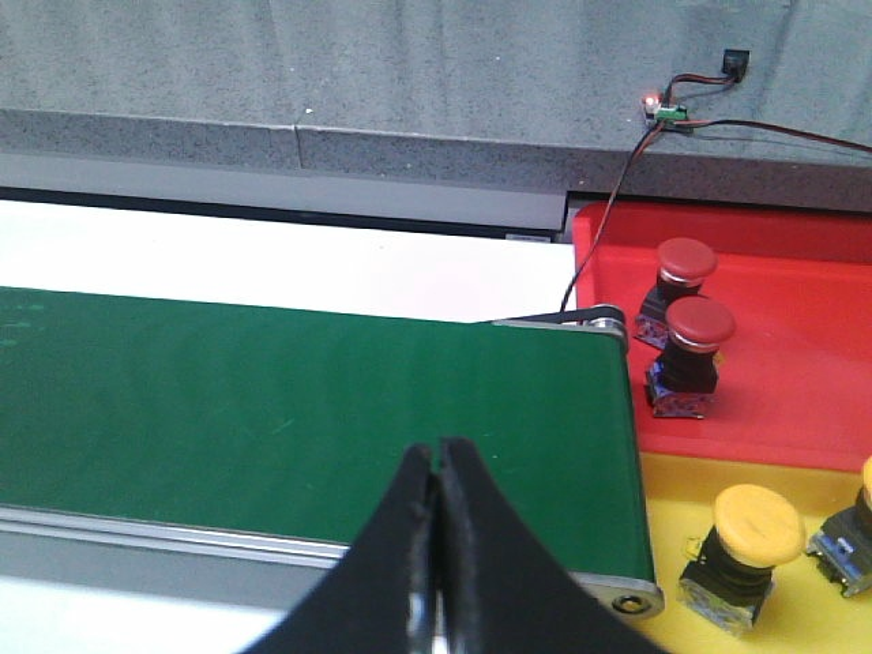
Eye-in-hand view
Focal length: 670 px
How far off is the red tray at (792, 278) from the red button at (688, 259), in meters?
approx 0.159 meters
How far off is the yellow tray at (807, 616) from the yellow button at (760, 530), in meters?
approx 0.091 meters
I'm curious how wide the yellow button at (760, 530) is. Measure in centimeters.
It measures about 3.7 centimeters.
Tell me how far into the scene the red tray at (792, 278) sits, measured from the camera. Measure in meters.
Around 0.537 meters.
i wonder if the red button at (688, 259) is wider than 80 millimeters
No.
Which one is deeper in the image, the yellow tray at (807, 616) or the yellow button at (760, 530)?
I think the yellow tray.
